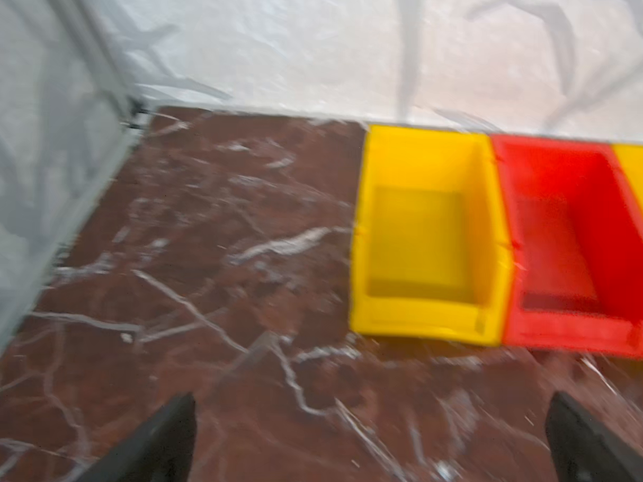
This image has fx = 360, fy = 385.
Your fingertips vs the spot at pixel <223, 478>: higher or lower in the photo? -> The fingertips are higher in the photo.
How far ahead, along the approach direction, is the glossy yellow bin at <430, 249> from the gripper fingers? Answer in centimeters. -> Around 25 cm to go.
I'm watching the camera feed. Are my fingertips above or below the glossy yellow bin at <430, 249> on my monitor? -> The fingertips appear below the glossy yellow bin at <430, 249> in the photo.
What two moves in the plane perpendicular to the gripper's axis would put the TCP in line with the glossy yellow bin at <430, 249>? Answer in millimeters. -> Shift 66 mm to the right and 108 mm down.
